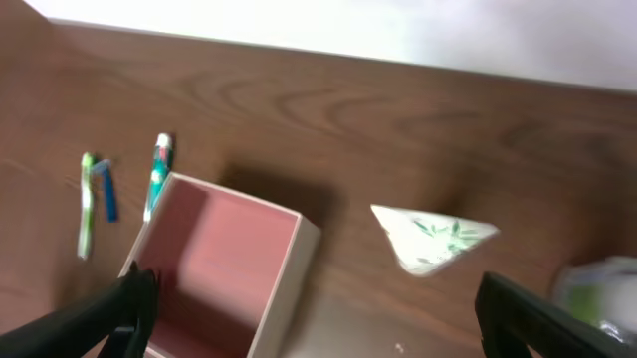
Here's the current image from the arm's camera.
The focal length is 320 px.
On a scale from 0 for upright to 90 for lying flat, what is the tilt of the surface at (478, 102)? Approx. 90 deg
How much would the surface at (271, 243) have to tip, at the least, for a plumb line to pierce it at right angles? Approx. 1 deg
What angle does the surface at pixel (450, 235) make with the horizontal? Approx. 75 deg
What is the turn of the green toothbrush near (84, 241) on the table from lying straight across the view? Approx. 80 deg
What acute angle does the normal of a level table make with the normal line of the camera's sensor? Approx. 24 deg
